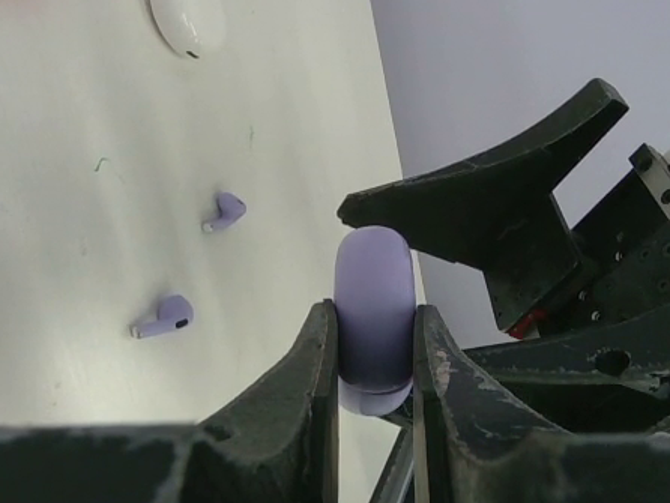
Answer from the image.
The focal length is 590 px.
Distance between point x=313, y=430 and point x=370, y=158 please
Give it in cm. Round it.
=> 55 cm.
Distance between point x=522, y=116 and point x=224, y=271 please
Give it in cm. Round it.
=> 52 cm.
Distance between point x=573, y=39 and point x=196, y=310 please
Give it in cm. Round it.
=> 59 cm.
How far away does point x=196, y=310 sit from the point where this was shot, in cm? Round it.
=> 30 cm.
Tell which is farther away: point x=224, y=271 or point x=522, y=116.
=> Point x=522, y=116.
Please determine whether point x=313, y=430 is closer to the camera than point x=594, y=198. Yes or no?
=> Yes.
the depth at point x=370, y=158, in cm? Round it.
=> 61 cm.
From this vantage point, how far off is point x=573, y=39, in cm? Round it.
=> 67 cm.
